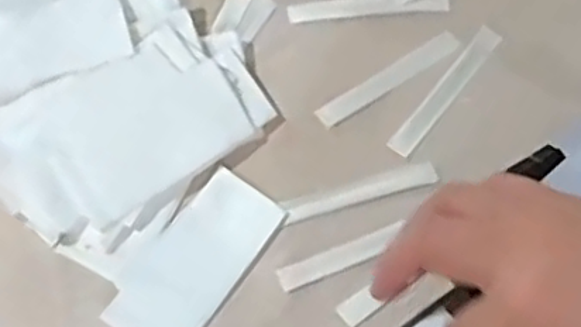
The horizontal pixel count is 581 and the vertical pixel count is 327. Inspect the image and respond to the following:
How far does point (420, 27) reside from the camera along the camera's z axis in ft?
1.511

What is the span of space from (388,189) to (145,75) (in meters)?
0.140

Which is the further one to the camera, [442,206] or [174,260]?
[174,260]

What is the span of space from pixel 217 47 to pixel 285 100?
47mm

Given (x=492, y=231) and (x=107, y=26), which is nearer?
(x=492, y=231)

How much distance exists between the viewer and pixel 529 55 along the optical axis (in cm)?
45.2

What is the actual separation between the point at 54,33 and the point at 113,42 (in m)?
0.030

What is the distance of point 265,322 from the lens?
402 millimetres

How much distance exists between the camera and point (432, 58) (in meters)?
0.452

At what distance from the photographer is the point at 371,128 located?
442 mm

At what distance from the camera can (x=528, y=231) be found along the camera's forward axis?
1.033 ft

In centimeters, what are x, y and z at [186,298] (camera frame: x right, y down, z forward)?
(-5.2, 6.8, 40.4)

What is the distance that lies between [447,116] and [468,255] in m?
0.146

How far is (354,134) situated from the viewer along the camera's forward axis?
44.1 centimetres

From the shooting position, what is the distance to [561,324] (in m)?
0.293

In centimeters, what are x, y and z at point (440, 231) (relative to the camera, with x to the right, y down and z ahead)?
(5.9, 2.7, 31.8)

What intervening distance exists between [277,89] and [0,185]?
0.155m

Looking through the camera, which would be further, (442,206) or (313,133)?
(313,133)

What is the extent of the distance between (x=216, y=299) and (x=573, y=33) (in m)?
0.248

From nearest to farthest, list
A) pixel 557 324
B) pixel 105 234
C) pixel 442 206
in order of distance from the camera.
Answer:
pixel 557 324 < pixel 442 206 < pixel 105 234

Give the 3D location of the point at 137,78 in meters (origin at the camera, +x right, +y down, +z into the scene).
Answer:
(-0.079, -0.044, 0.416)

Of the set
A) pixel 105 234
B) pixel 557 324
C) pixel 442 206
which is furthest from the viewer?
pixel 105 234

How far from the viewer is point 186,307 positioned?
0.403 metres
